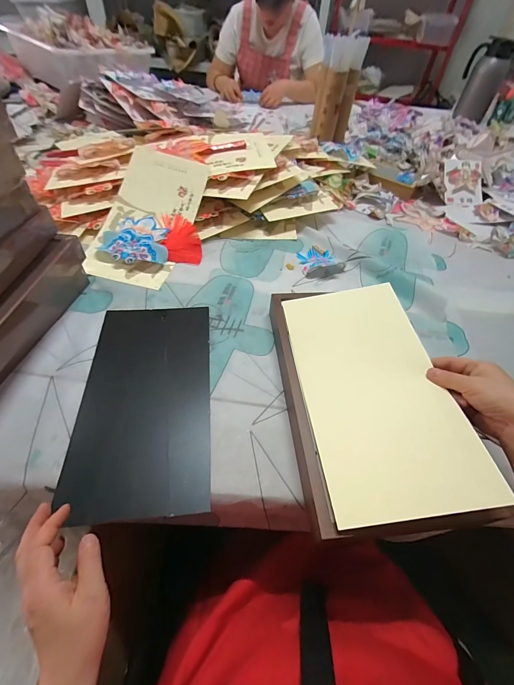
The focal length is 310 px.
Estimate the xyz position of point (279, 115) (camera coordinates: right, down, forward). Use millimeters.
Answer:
(92, -949, 1297)

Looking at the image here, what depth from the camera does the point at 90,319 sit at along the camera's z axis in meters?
0.514

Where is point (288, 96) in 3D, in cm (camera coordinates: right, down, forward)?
(14.8, -115.7, 146.0)

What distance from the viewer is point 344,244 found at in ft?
2.237

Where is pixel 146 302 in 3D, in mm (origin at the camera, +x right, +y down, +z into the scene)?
(-194, -71, 548)

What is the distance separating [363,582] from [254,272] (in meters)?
0.530

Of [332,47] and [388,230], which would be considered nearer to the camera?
[388,230]

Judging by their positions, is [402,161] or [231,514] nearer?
[231,514]

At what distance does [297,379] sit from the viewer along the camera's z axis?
410mm

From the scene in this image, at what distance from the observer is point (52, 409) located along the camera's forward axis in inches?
16.17

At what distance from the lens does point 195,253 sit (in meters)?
0.647

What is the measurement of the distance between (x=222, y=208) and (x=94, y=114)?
26.54 inches

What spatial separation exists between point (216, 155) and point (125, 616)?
901 millimetres

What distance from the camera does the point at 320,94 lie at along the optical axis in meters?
0.924

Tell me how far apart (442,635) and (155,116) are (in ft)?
4.426

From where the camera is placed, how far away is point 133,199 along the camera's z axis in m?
0.672

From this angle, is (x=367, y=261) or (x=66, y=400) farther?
(x=367, y=261)

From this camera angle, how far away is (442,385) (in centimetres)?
38.6

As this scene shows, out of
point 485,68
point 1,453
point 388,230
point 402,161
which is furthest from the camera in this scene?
point 485,68

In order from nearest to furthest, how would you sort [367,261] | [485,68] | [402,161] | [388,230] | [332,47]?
[367,261] → [388,230] → [332,47] → [402,161] → [485,68]

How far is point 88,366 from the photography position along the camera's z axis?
1.491 feet

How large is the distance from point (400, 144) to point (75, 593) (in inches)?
54.58

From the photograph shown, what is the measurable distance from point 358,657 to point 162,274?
60.8cm
